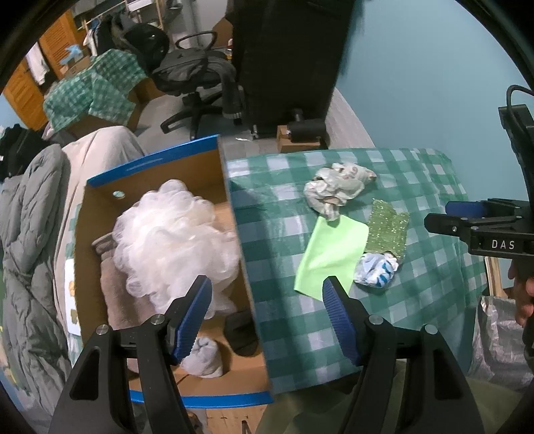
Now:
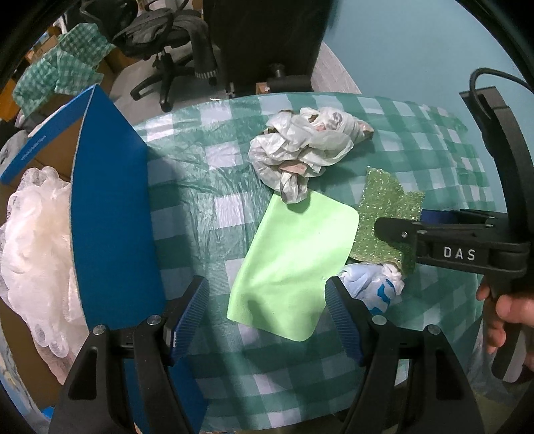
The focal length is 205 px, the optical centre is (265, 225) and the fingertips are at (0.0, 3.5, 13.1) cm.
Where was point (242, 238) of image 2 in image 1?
[302, 242]
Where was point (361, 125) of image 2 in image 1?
[368, 173]
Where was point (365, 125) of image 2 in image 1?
[371, 173]
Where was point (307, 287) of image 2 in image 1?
[341, 270]
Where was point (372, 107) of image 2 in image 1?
[376, 157]
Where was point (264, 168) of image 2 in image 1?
[315, 200]
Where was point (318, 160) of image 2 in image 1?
[345, 196]
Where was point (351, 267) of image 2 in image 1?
[366, 254]
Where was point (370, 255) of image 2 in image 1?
[377, 249]
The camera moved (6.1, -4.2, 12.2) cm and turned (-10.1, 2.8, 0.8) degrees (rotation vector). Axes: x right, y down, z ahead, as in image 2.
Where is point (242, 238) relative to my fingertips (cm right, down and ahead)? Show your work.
Match in image 1: (302, 242)
Lens distortion: small
Without the rotation = (302, 242) rotated by (10.1, -2.8, -0.8) degrees = (292, 205)
Shift in x = 292 - 242 = 50 px
Pixels from centre = 292 - 265 = 27 px
Depth = (focal length * move right - pixels from centre * move ahead) / shift = (205 * 6.1 - 27 * 12.2) / 50 = (1250.5 - 329.4) / 50 = 921.1 / 50 = 18.4 cm
Right of the camera = (x - centre x) * depth / focal length = (242 - 265) * 18.4 / 205 = -2.1 cm
Down from the camera = (y - centre y) * depth / focal length = (238 - 225) * 18.4 / 205 = 1.2 cm
From the fingertips = (right, down, depth) - fingertips = (-2.1, 1.2, 18.4) - (0.0, 3.5, 13.1) = (-2.1, -2.3, 5.3) cm
If I closed now, would that point be between the fingertips? no
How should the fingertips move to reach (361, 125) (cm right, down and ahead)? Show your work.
Match in image 1: (368, 173)
Lens distortion: too large to triangulate
Depth by eye ~ 18.1 cm
Right of the camera ~ 10.1 cm
Down from the camera ~ -10.5 cm
From the fingertips = (right, down, depth) - fingertips = (10.1, -10.5, 18.1) - (0.0, 3.5, 13.1) = (10.1, -14.0, 5.0) cm
If I closed now, would that point be between the fingertips? no
